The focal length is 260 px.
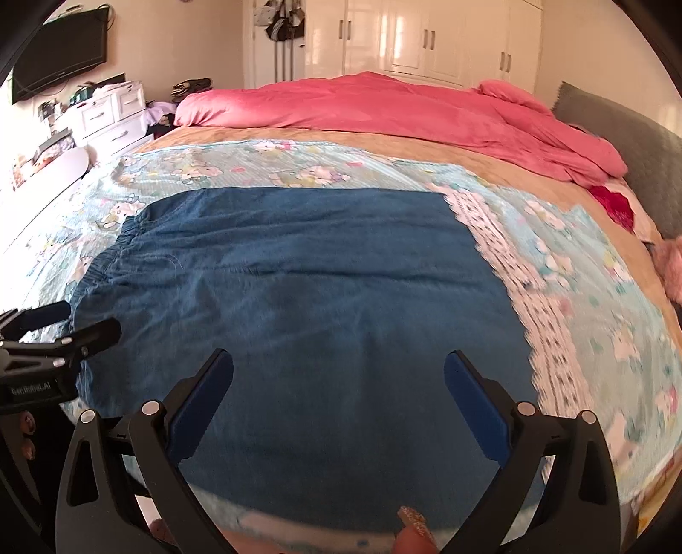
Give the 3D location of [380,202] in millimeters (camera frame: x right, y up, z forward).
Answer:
(55, 103, 329)

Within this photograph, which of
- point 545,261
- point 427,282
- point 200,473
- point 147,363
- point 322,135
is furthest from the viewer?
point 322,135

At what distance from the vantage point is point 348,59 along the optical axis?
1.865 meters

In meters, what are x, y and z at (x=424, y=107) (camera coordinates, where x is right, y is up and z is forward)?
(0.252, 0.508, 0.613)

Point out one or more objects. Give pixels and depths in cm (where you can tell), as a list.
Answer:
- white lace strip [533, 307]
- pink duvet [384, 107]: 61.3 cm
- cartoon-print sheet [597, 324]
- grey headboard [631, 141]

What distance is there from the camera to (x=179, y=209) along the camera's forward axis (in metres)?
0.289

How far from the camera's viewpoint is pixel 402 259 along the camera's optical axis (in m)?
0.250

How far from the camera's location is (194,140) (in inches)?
23.42

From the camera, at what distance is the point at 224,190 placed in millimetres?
316

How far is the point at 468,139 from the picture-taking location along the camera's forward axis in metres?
0.630

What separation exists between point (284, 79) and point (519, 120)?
2.952 m

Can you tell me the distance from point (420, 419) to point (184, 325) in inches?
7.42

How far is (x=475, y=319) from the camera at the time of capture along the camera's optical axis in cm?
19.7

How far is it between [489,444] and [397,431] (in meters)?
0.087

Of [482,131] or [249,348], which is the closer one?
[249,348]

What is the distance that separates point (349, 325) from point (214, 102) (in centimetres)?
86.8

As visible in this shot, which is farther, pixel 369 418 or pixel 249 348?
pixel 249 348

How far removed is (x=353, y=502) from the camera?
0.359 feet
